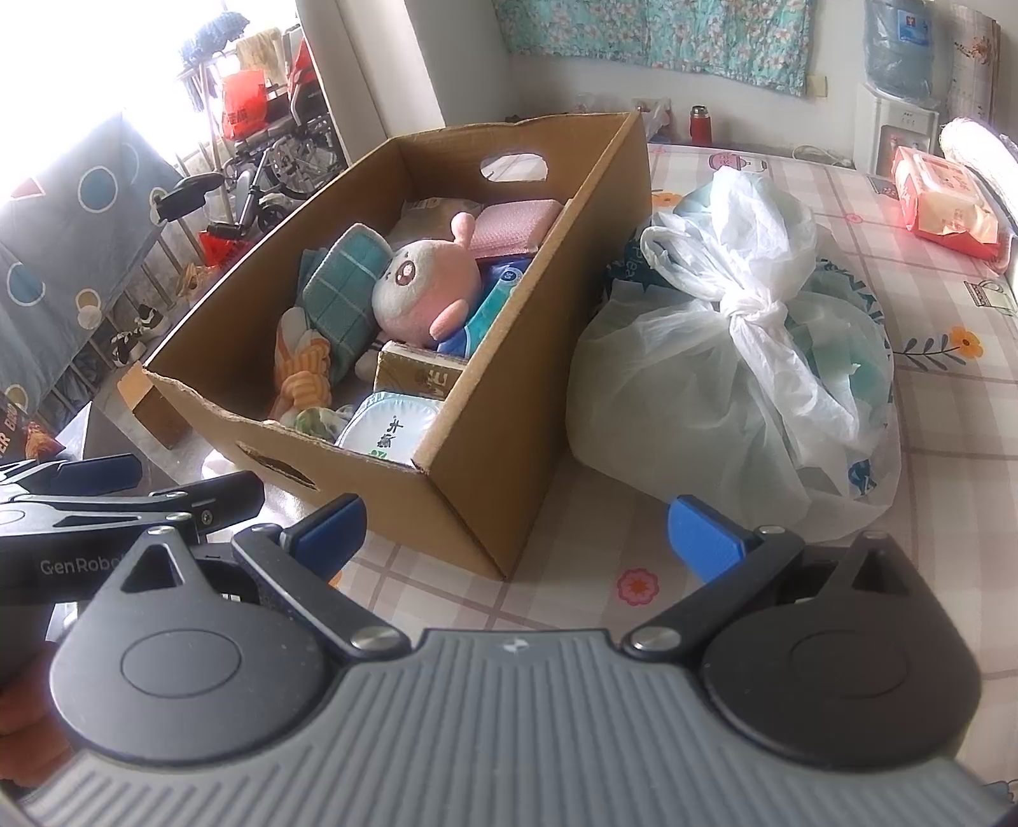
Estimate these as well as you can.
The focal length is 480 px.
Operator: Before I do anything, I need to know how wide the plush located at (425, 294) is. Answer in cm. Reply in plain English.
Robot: My estimate is 8.8 cm.
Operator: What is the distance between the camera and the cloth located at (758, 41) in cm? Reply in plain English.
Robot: Approximately 121.6 cm.
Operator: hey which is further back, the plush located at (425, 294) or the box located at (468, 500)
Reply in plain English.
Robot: The plush.
